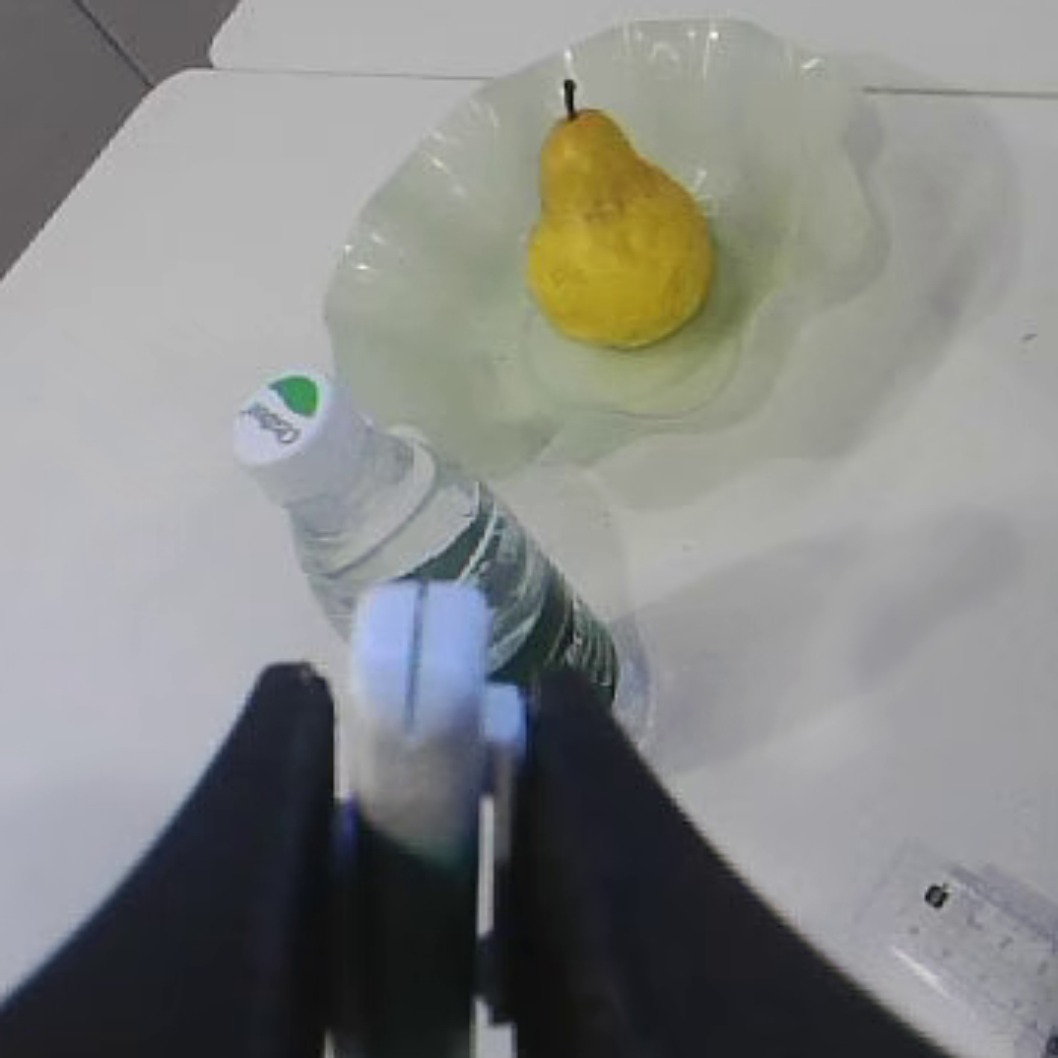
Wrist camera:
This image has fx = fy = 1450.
the plate width across (centimetres): 21.2
the pear width across (centimetres): 7.5
the pear depth (centimetres): 52.4
distance camera to the plate (centimetres): 59.9
